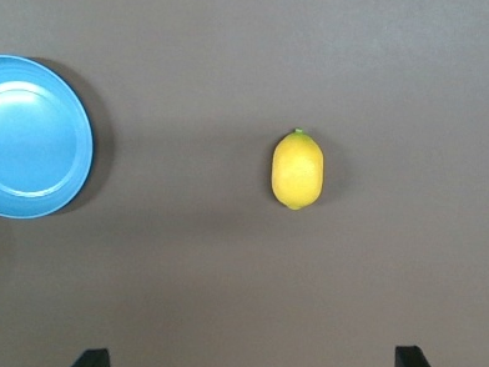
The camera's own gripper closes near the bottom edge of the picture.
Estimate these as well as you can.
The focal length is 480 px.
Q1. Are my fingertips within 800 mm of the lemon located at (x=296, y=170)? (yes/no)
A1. yes

